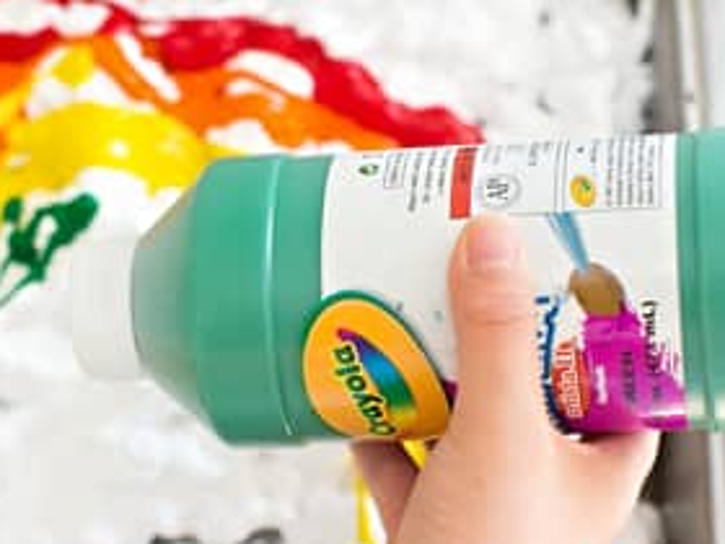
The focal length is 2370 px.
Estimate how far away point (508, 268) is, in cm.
52.9
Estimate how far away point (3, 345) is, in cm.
74.8
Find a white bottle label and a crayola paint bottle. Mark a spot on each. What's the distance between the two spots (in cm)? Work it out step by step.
White bottle label: at (568, 265), depth ≈ 54.2 cm
Crayola paint bottle: at (374, 288), depth ≈ 55.5 cm
Offset across the image ≈ 4.4 cm
Depth offset = 55.5 − 54.2 = 1.3 cm
Total distance = √(offset across the image² + depth offset²) = √(4.4² + 1.3²) = 4.6 cm
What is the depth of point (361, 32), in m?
0.768
